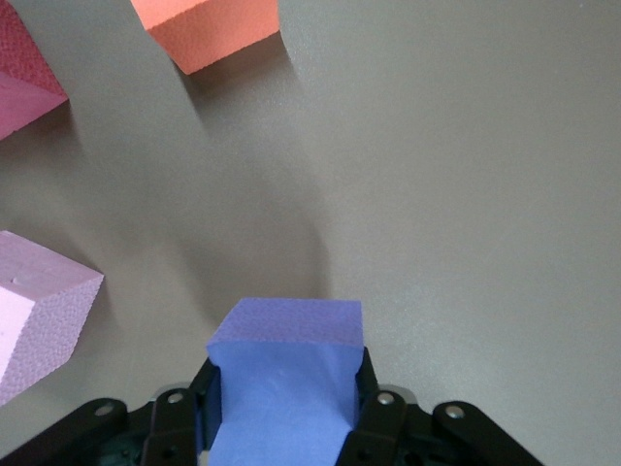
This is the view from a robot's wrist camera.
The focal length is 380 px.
> What's the as-the-crow-flies distance from the purple cube at <285, 373> to the point at <482, 235>? [mm] Roughly is fine. Write numbers in words.
One hundred fifty-six millimetres
> Please estimate how far the point at <58, 141> lies from the point at <421, 350>. [mm] Roughly is fine. Write numbers in words.
Two hundred fifty-one millimetres
